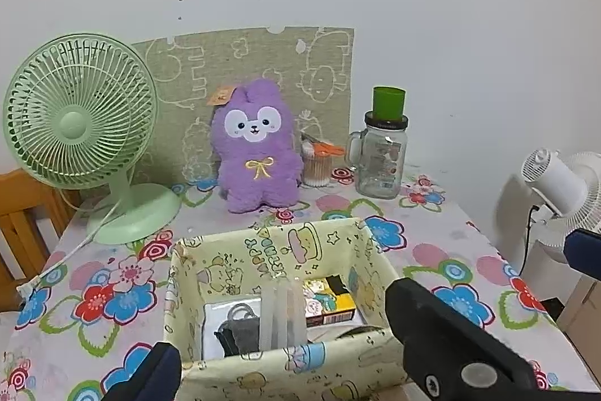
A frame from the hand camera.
Q: will need to grip the purple plush @ [253, 128], how wide is it
Tell me briefly.
A: I'd say 0.122m.
Q: From where this photo was taken, how far away is the yellow cartoon-print box @ [212, 268]? Tell me briefly.
A: I'd estimate 0.352m.
Q: Please give distance of the green lid @ [388, 98] from the white fan @ [582, 190]. Tell me briefly.
A: The distance is about 0.524m.
